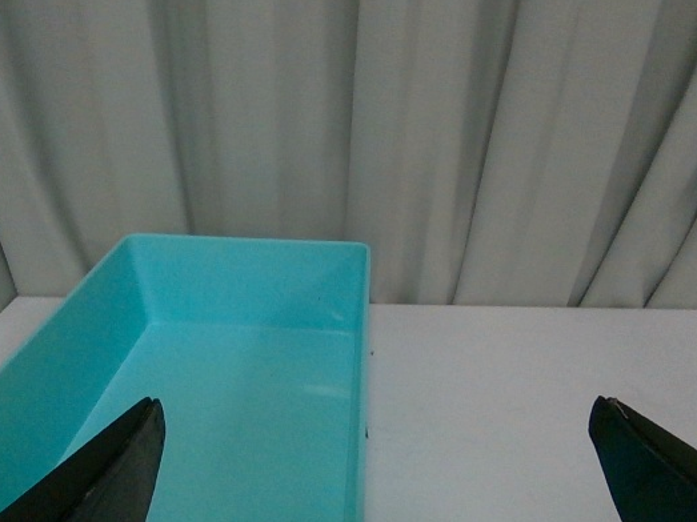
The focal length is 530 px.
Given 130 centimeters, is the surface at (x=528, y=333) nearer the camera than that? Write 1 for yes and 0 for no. 1
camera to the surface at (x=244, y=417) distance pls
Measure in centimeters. 43.2
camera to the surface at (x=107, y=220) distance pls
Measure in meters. 0.502
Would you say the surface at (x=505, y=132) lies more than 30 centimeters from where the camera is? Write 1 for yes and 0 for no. 1
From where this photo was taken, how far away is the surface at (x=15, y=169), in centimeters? 47.1
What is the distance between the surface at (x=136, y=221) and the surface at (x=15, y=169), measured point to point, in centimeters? 11.5
